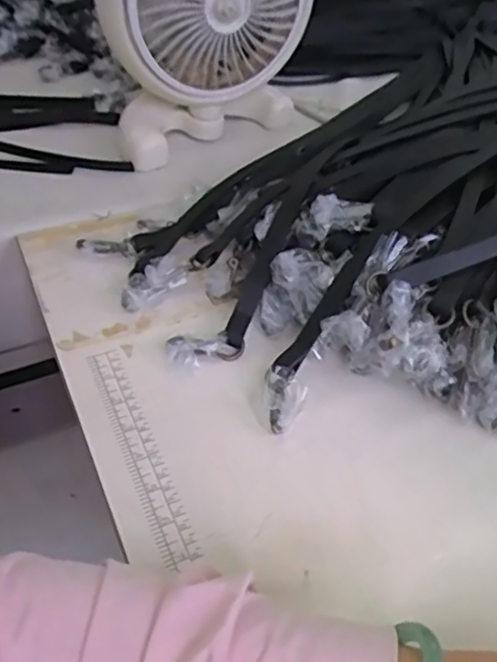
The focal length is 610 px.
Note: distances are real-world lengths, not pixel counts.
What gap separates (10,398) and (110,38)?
1.424 feet

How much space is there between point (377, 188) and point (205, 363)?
204mm

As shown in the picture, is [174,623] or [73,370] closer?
[174,623]

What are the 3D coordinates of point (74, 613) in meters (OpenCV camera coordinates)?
(-0.079, 0.132, 0.294)

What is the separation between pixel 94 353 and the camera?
18.86 inches

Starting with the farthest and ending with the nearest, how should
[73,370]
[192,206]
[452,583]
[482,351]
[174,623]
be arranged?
[192,206] → [73,370] → [482,351] → [452,583] → [174,623]

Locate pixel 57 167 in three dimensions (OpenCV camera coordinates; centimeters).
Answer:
(-19.4, -16.9, 67.1)

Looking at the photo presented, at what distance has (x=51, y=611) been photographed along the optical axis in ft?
0.963

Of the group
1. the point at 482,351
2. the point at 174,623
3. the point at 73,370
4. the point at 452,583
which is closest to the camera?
the point at 174,623

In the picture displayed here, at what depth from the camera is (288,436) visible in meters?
0.421

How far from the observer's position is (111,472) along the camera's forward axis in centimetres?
40.8

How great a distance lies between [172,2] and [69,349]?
0.365 metres

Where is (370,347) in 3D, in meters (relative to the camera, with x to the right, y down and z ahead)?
(0.089, 0.012, 0.439)

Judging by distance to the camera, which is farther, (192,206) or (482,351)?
(192,206)

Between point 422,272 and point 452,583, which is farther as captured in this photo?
point 422,272

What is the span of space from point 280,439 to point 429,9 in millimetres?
951

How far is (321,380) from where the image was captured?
1.487 ft

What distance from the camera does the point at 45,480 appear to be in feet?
2.286

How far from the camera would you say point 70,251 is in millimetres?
552

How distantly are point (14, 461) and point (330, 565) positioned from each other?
477 millimetres

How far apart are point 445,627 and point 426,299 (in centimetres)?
21.4

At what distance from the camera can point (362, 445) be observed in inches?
16.56

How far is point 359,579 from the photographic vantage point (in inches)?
13.91
